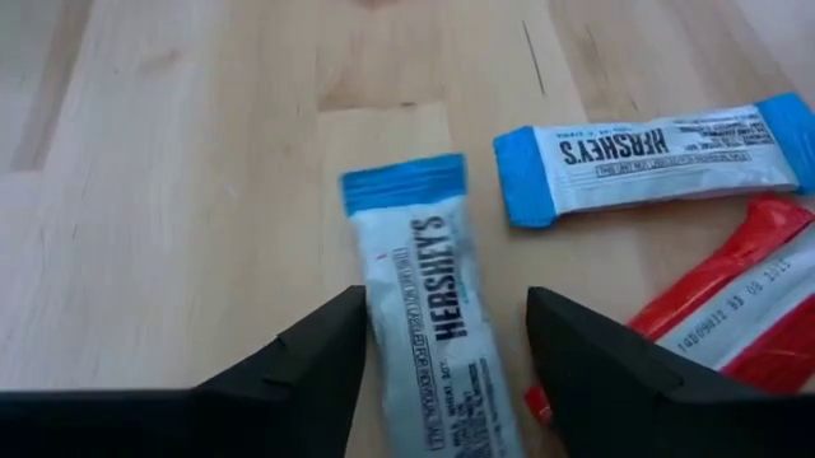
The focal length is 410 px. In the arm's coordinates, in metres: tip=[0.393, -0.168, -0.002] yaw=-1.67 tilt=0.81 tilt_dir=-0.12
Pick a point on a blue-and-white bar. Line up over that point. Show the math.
Blue-and-white bar: pixel (433, 305)
Going straight down, the gripper lands at: (449, 304)
Gap right in the picture ≈ -0.006 m
Gap up in the picture ≈ -0.005 m
Picture right, in the arm's axes = (cos(yaw), sin(yaw)) = (cos(-1.67), sin(-1.67)) = (-0.099, -0.995)
Picture up, in the arm's axes = (-sin(yaw), cos(yaw)) = (0.995, -0.099)
Move = gap right × picture right + gap up × picture up = -0.006 × (-0.099, -0.995) + (-0.005) × (0.995, -0.099) = (-0.004, 0.006) m
Goal = tip + move = (0.393, -0.168) + (-0.004, 0.006) = (0.389, -0.162) m
Length of the move = √((-0.004)² + 0.006²) = 0.007 m
Lined up to begin with (within 0.02 m)? 0.007 < 0.02, so yes
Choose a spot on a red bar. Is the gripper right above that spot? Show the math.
Red bar: pixel (731, 299)
Going straight down, the gripper lands at: (449, 304)
Gap right in the picture ≈ 0.064 m
Gap up in the picture ≈ -0.004 m
Picture right, in the arm's axes = (cos(yaw), sin(yaw)) = (cos(-1.67), sin(-1.67)) = (-0.099, -0.995)
Picture up, in the arm's axes = (-sin(yaw), cos(yaw)) = (0.995, -0.099)
Move = gap right × picture right + gap up × picture up = 0.064 × (-0.099, -0.995) + (-0.004) × (0.995, -0.099) = (-0.010, -0.063) m
Goal = tip + move = (0.393, -0.168) + (-0.010, -0.063) = (0.383, -0.231) m
Length of the move = √((-0.010)² + (-0.063)²) = 0.064 m
Lined up (within 0.02 m)? 0.064 ≥ 0.02, so no
